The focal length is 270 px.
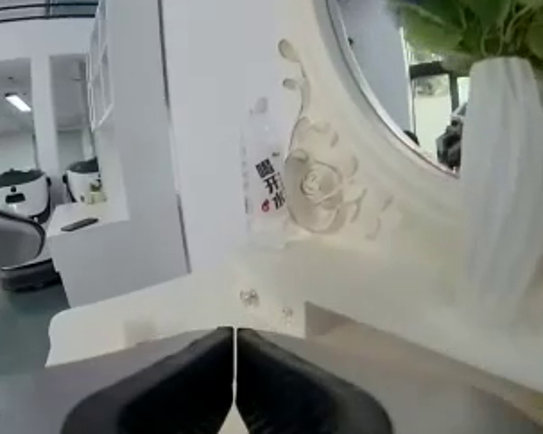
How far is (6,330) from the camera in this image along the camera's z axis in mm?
1401

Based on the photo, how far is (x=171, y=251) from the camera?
1231 millimetres

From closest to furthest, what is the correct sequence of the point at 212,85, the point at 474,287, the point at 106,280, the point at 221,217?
1. the point at 474,287
2. the point at 212,85
3. the point at 221,217
4. the point at 106,280

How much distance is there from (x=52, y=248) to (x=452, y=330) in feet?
4.111

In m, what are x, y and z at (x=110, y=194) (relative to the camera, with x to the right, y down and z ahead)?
(-0.990, -0.128, 1.487)

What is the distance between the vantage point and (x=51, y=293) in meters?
1.958

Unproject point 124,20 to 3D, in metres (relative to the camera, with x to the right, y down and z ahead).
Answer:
(-0.639, -0.873, 0.917)

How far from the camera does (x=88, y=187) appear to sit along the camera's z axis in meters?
1.584

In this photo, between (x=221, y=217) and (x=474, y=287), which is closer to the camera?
(x=474, y=287)

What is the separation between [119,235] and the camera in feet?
3.514

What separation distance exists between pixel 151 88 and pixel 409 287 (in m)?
1.217

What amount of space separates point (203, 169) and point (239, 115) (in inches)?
12.57

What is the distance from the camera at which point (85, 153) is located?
3109 mm

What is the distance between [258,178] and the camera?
1.201 feet

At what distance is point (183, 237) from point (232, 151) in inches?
26.90

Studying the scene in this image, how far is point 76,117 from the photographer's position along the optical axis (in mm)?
2958

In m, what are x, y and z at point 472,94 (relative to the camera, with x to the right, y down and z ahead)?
(0.156, -0.090, 0.174)

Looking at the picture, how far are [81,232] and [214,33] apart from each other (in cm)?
92.2

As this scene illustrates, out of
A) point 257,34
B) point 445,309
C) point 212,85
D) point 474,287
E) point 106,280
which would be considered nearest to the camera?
point 474,287

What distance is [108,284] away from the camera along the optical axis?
107.3 centimetres

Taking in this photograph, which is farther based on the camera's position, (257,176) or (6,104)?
(6,104)

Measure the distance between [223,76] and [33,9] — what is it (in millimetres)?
3345
